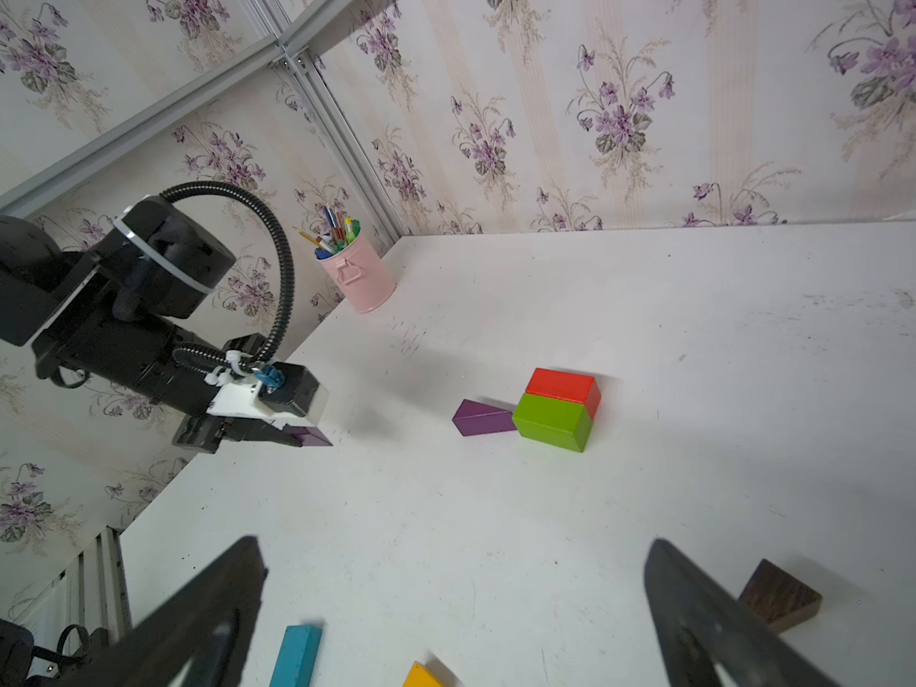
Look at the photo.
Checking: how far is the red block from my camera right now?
34.9 cm.
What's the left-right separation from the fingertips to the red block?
Right: 11.3 cm.
